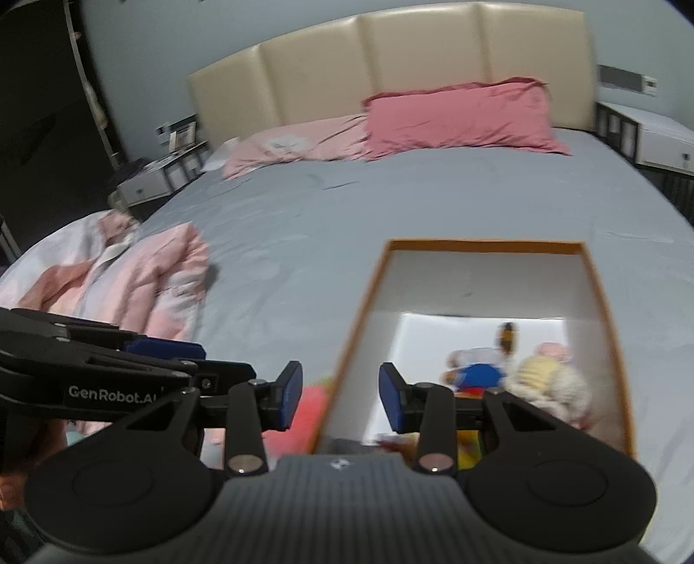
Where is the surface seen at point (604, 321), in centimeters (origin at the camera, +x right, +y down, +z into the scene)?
(21.4, 2.5, 20.1)

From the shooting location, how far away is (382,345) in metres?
0.341

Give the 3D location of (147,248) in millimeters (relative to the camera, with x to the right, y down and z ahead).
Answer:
(-332, -72, 472)

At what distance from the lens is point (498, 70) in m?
0.872

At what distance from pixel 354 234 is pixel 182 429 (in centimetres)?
56.5

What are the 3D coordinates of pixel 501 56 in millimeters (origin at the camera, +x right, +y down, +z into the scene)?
(565, -843, 828)

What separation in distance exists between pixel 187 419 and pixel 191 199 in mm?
1217

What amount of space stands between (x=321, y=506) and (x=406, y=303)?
0.358 metres

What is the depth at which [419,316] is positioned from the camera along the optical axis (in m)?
0.401

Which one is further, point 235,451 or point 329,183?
point 329,183

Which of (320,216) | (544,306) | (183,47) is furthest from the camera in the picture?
(183,47)

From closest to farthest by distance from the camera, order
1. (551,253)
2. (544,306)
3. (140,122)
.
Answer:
(551,253), (544,306), (140,122)

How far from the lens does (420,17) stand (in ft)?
2.760

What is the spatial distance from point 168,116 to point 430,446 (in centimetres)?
202.1

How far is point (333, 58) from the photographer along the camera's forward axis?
105.0 cm

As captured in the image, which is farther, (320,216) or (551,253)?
(320,216)

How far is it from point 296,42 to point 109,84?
55.34 inches

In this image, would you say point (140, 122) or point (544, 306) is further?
point (140, 122)

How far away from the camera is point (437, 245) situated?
12.61 inches

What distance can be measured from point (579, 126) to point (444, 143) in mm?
611

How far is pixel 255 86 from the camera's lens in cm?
119.7

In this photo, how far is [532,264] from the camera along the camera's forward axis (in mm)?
293

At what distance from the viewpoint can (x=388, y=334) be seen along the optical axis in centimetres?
35.8
